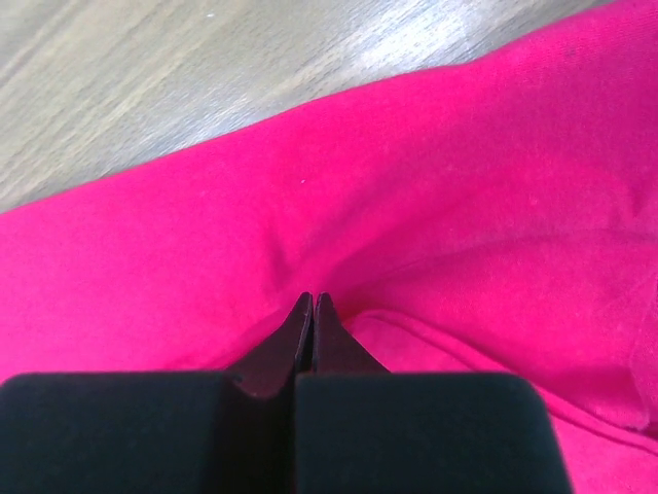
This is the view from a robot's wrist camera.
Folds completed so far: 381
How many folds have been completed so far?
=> So far, 381 folds have been completed.
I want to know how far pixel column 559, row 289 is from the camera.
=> 6.1 inches
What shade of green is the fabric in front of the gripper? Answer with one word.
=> Pink
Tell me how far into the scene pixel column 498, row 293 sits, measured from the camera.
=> 6.2 inches
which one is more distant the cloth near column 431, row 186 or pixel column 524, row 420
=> The cloth near column 431, row 186
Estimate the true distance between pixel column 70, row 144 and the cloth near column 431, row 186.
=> 5.9 inches
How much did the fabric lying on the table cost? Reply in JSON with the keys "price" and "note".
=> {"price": null, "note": "The photo can't show what the fabric cost."}
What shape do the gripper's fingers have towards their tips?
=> They taper to narrow points.
